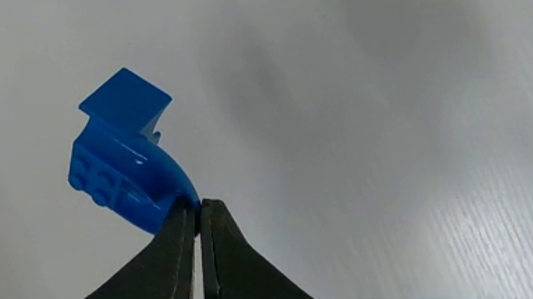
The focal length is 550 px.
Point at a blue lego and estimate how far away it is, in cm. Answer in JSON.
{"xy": [121, 167], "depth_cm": 13.7}
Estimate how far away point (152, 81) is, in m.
0.336
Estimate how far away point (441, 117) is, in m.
0.280
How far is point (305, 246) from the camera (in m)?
0.311
